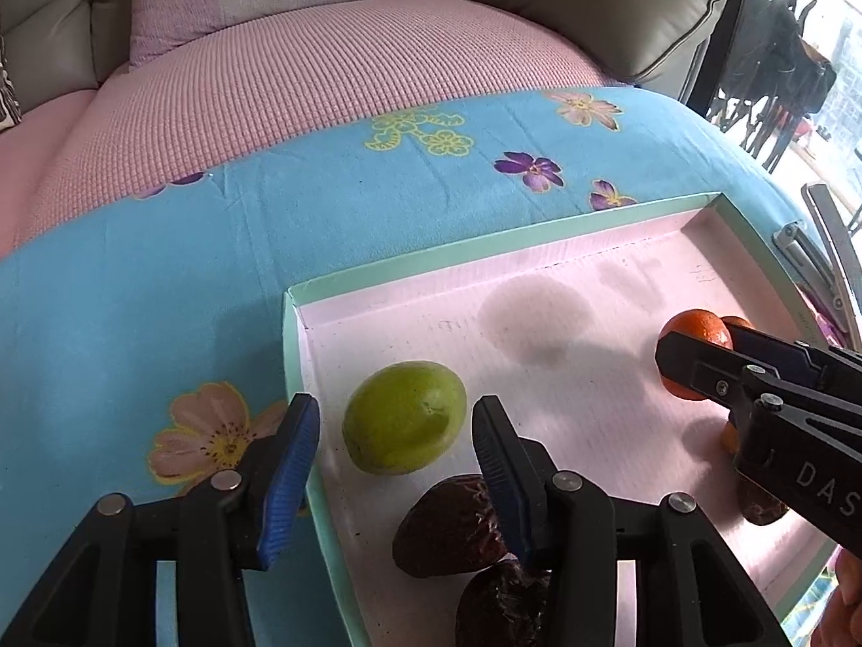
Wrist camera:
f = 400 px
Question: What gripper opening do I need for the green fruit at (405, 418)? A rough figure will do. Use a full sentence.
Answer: The width across the green fruit at (405, 418) works out to 2 inches.

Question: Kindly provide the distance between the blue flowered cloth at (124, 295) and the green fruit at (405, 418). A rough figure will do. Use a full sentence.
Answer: Measured in 3D, the distance from the blue flowered cloth at (124, 295) to the green fruit at (405, 418) is 7 inches.

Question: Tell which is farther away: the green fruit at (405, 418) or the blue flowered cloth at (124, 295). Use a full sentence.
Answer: Given the green fruit at (405, 418) and the blue flowered cloth at (124, 295), the farther one from the lens is the blue flowered cloth.

